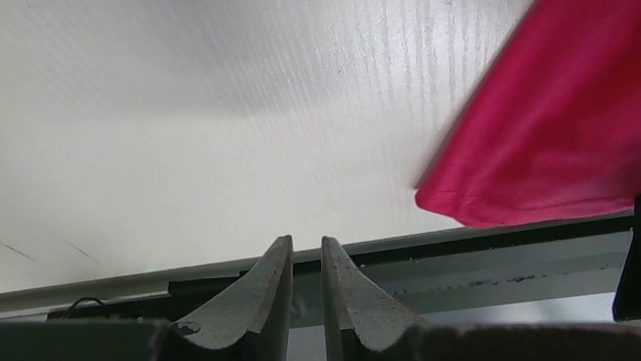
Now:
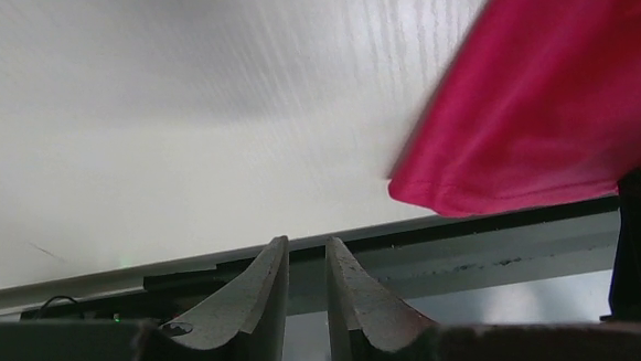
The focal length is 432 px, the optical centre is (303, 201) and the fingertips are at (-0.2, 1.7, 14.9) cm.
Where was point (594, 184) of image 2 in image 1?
[612, 200]
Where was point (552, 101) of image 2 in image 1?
[574, 117]
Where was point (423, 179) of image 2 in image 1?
[449, 188]
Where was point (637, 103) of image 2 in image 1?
out of view
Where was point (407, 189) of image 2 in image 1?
[434, 198]
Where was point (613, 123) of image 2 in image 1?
[632, 139]
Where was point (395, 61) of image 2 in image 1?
[427, 81]
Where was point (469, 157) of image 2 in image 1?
[494, 168]
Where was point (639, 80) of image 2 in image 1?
out of view
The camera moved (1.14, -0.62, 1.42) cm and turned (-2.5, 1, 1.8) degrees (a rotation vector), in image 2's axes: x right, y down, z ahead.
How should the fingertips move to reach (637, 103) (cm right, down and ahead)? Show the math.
Match in image 1: out of view, so can't triangulate
Depth ≈ 15.9 cm
Right of the camera ≈ 12.7 cm
Down from the camera ≈ -3.8 cm
From the fingertips = (right, down, depth) - fingertips = (12.7, -3.8, 15.9) - (-0.2, 1.7, 14.9) = (12.9, -5.5, 1.0) cm
Is that point where the fingertips would close? no
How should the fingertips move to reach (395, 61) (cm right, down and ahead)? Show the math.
Match in image 1: (427, 81)
Lens distortion: small
Corrected for the turn = (427, 81) rotated by (2.5, -1, -1.8) degrees = (416, 57)
Shift in x = 416 - 395 = 21 px
Pixels from centre = 416 - 303 = 113 px
Depth = (focal length × move right - pixels from centre × move ahead) / shift = (432 × 1.14 - 113 × 1.42) / 21 = (492.48 - 160.46) / 21 = 332.02 / 21 = 15.8 cm
Right of the camera = (x - centre x) × depth / focal length = (395 - 303) × 15.8 / 432 = 3.4 cm
Down from the camera = (y - centre y) × depth / focal length = (61 - 201) × 15.8 / 432 = -5.1 cm
From the fingertips = (right, down, depth) - fingertips = (3.4, -5.1, 15.8) - (-0.2, 1.7, 14.9) = (3.6, -6.8, 0.9) cm
Is that point where the fingertips would close? no
